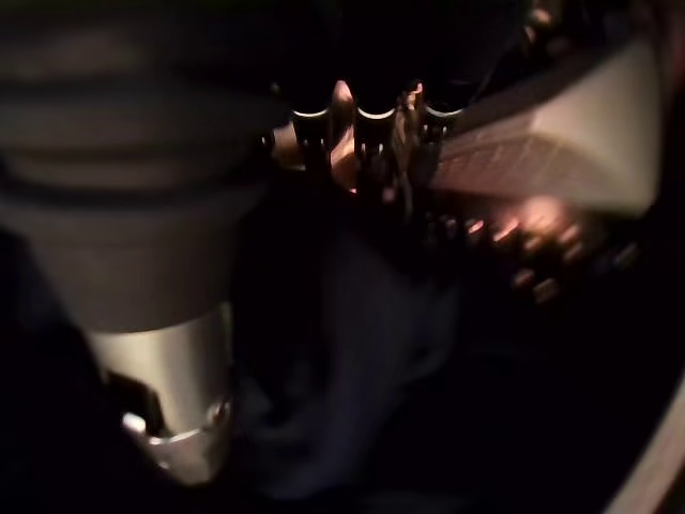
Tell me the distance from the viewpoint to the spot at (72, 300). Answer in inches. Approximately 2.6 in.
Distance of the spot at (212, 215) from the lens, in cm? Approximately 6.2 cm.
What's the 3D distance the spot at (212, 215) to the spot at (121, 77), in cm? Approximately 2.4 cm.
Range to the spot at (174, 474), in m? Approximately 0.095 m.
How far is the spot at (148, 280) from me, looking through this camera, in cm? Approximately 6.5 cm.
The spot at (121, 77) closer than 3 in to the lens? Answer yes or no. Yes.
